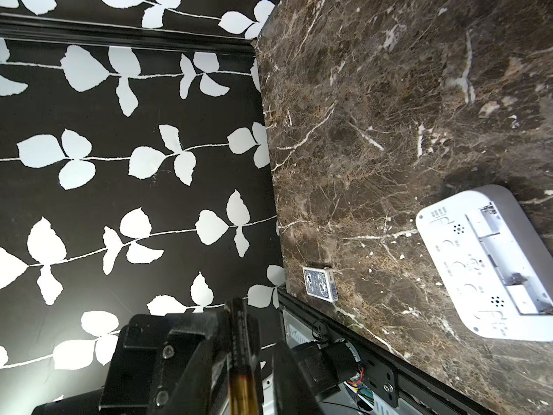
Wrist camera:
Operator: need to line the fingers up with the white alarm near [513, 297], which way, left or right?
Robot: right
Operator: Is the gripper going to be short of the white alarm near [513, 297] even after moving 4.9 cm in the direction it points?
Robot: Yes
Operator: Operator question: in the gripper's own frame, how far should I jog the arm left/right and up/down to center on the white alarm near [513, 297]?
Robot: Right by 25.1 cm; down by 7.3 cm
